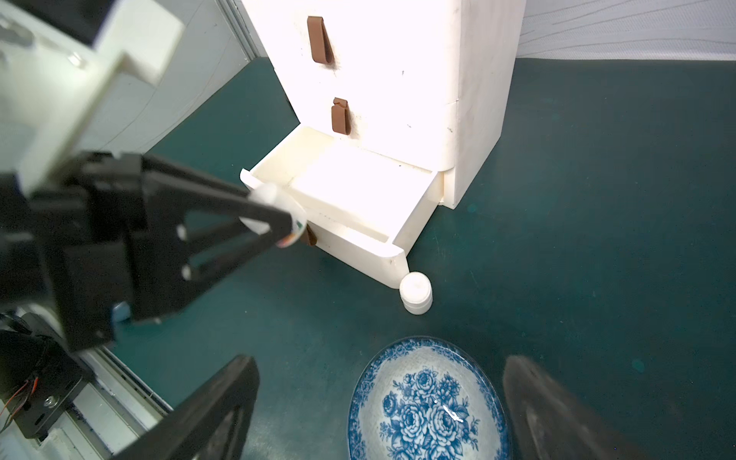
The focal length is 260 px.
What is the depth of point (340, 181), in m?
0.423
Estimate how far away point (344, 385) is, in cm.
26.3
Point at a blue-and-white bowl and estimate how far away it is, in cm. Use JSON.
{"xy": [426, 406], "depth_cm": 23.0}
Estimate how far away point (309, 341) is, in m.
0.295
